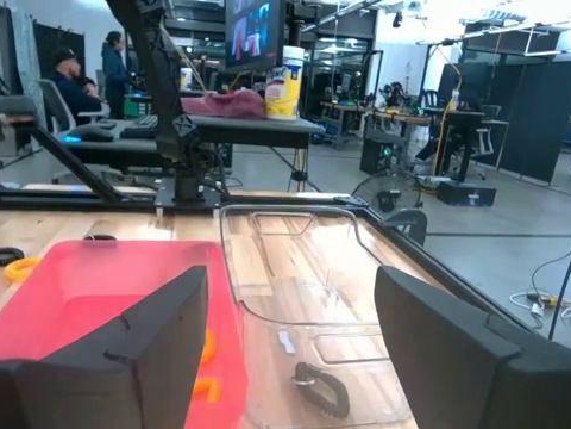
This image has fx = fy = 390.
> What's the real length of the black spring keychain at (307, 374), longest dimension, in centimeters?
5.8 centimeters.
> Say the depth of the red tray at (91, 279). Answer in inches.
17.5 inches.
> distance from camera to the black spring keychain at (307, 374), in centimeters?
36.0 centimeters.
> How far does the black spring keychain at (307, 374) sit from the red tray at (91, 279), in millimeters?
265 millimeters.
